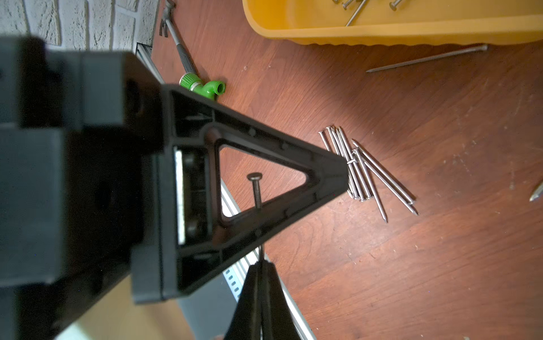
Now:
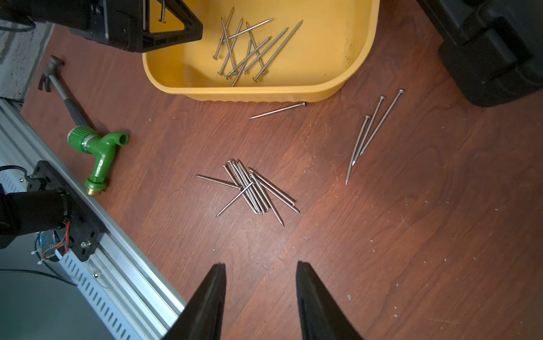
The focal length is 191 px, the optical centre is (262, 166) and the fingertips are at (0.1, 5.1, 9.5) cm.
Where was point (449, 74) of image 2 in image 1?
out of view
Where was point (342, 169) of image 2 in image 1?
[532, 173]
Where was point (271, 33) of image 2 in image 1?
out of view
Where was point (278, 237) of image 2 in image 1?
[375, 231]
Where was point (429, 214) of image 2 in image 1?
out of view
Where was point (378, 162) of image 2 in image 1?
out of view
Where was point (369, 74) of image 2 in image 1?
out of view
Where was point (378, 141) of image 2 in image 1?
out of view
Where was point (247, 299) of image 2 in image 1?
[322, 275]
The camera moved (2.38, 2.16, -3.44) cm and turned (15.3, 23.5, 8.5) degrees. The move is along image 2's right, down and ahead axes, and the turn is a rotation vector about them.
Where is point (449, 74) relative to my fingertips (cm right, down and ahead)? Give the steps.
Same point in image 1: out of view, so can't triangulate
Estimated depth ≈ 19.1 cm
Right of the camera ≈ 18.9 cm
Down from the camera ≈ -8.7 cm
From the fingertips = (right, down, depth) - fingertips = (18.9, -8.7, 19.1) - (0.1, 5.1, 9.5) = (18.8, -13.8, 9.6) cm
Between the fingers? no
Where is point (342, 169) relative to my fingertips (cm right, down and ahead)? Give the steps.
Same point in image 1: (532, 173)
Lens distortion: small
Corrected for the turn = (532, 173) rotated by (-15.3, -23.5, -8.5) degrees = (382, 192)
Shift in x = 382 - 342 = 40 px
Pixels from centre = 382 - 262 = 120 px
Depth = (focal length * move right - pixels from centre * move ahead) / shift = (191 * 2.38 - 120 * (-3.44)) / 40 = (454.58 - (-412.8)) / 40 = 867.38 / 40 = 21.7 cm
Right of the camera = (x - centre x) * depth / focal length = (342 - 262) * 21.7 / 191 = 9.1 cm
Down from the camera = (y - centre y) * depth / focal length = (169 - 166) * 21.7 / 191 = 0.3 cm
From the fingertips = (right, down, depth) - fingertips = (9.1, 0.3, 21.7) - (0.1, 5.1, 9.5) = (9.0, -4.8, 12.2) cm
Between the fingers? no
